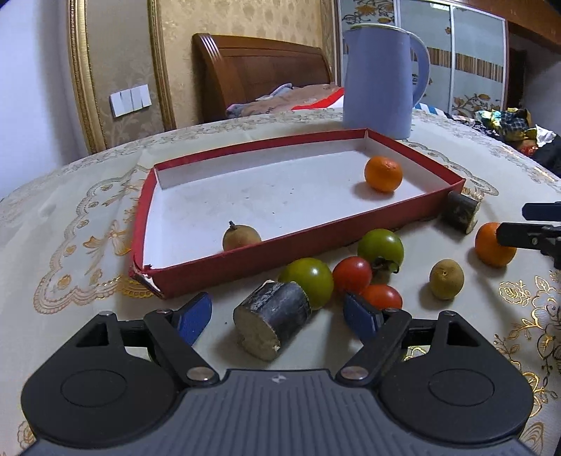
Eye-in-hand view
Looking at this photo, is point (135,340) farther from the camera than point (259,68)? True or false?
False.
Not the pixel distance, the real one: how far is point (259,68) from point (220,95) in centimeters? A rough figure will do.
44 cm.
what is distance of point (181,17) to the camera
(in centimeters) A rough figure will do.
85 cm.
